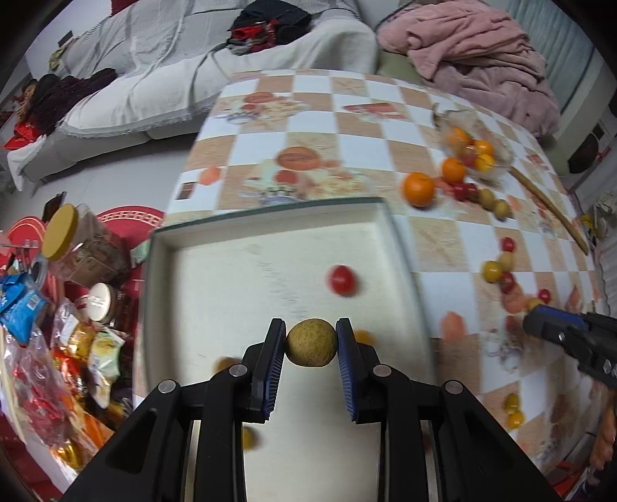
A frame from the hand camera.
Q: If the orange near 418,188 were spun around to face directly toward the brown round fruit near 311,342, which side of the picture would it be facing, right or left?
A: left
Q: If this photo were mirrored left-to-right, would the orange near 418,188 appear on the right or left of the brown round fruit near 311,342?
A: left
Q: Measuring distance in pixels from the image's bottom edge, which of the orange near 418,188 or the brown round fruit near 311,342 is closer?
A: the brown round fruit
